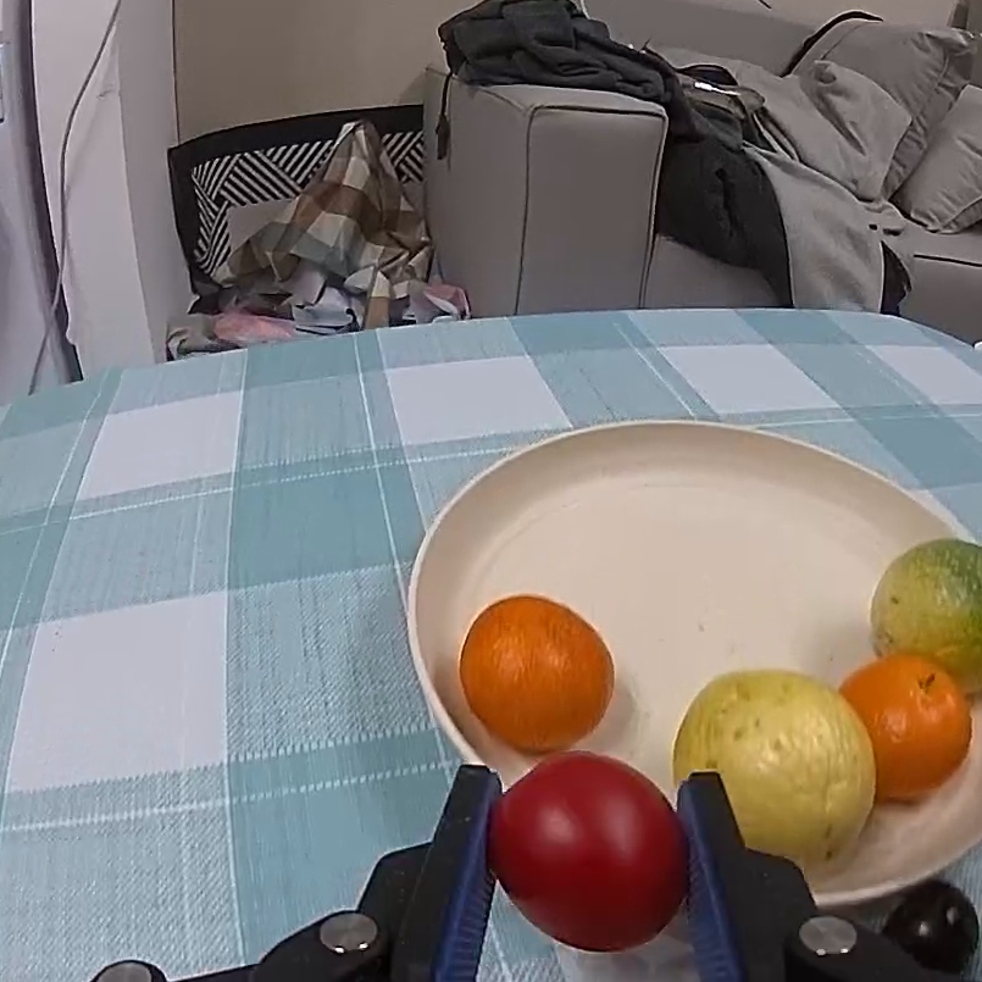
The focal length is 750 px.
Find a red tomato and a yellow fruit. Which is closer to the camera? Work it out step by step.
Red tomato: at (588, 852), depth ≈ 9.8 cm
Yellow fruit: at (775, 766), depth ≈ 15.0 cm
Depths: 9.8 < 15.0
Closer: red tomato
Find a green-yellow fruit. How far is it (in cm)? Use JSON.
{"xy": [954, 614], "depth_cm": 19.8}
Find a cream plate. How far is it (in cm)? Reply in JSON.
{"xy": [671, 516], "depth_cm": 27.7}
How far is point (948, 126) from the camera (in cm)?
113.7
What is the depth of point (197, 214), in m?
1.206
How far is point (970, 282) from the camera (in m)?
1.111
